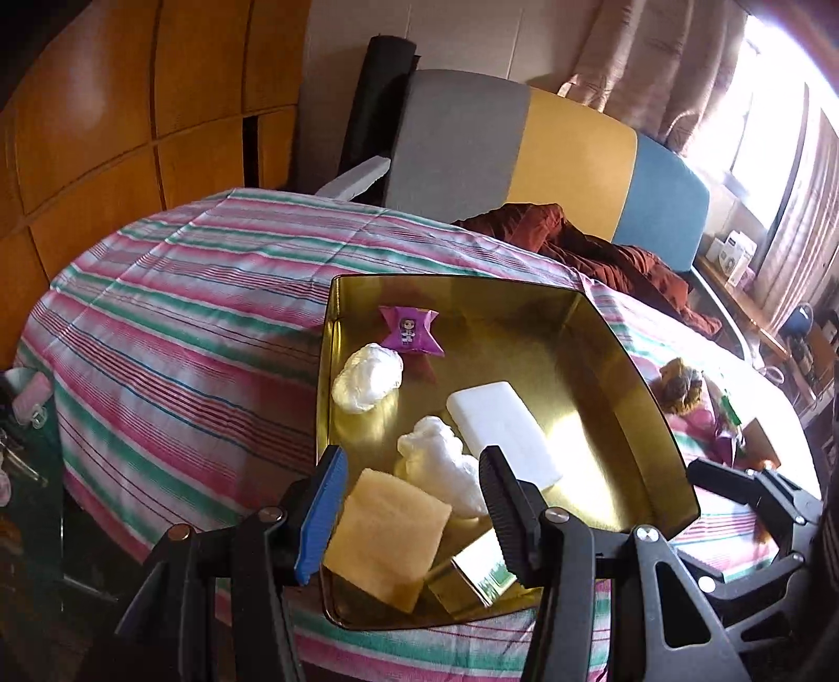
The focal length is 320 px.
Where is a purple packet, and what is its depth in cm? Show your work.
Position in the image: (409, 325)
Opposite edges: (409, 352), (413, 307)
Size in the image = sqrt((413 - 409)**2 + (352 - 307)**2) = 45 px
True size ~ 4.2 cm
Distance from the camera = focal length * true size / size in the image = 320 * 4.2 / 45 = 29.9 cm
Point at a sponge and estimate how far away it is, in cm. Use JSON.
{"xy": [386, 538], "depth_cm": 15.2}
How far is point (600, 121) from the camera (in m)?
0.649
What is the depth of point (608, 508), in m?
0.214
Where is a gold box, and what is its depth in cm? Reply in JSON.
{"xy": [537, 337], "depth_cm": 33.8}
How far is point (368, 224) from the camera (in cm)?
47.1
